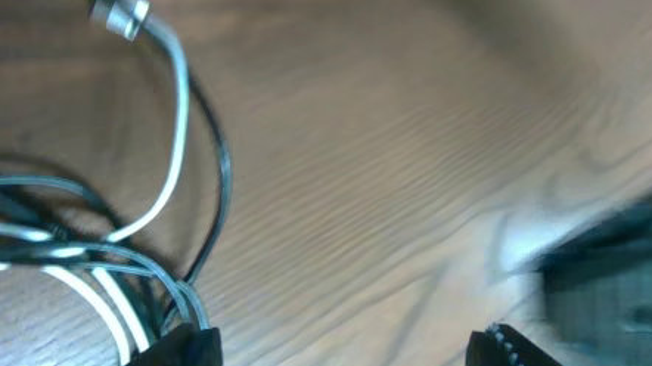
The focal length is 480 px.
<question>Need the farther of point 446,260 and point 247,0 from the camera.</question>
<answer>point 446,260</answer>
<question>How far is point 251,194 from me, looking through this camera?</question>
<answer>253 mm</answer>
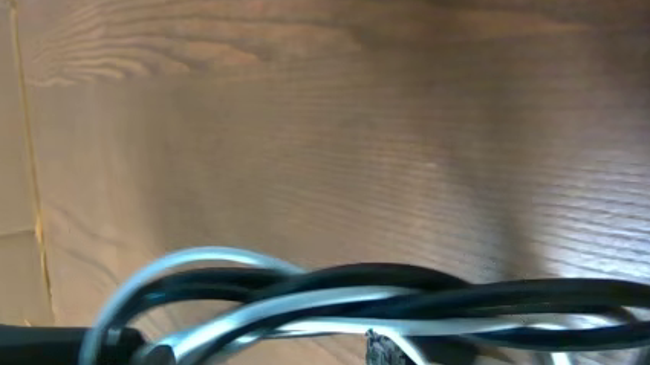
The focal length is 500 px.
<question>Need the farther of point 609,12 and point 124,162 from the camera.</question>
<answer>point 124,162</answer>
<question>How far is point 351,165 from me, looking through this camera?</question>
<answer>267 mm</answer>
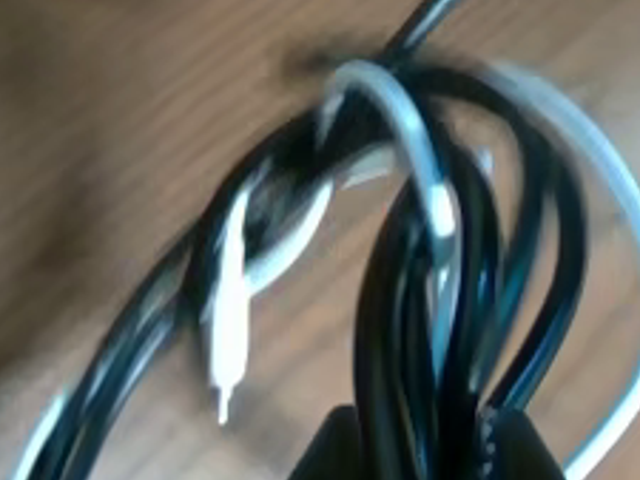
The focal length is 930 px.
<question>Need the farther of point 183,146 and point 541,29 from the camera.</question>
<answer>point 541,29</answer>
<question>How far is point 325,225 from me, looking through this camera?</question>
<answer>267 mm</answer>
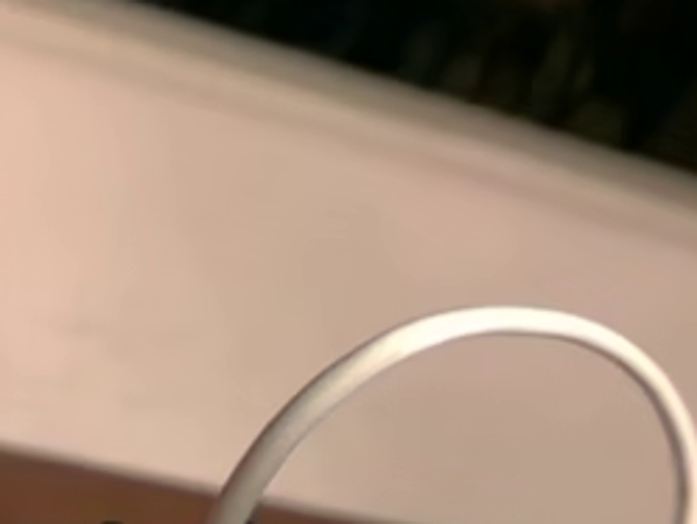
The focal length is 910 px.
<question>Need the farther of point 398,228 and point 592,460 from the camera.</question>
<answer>point 592,460</answer>
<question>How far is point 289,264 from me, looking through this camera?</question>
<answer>658 mm</answer>
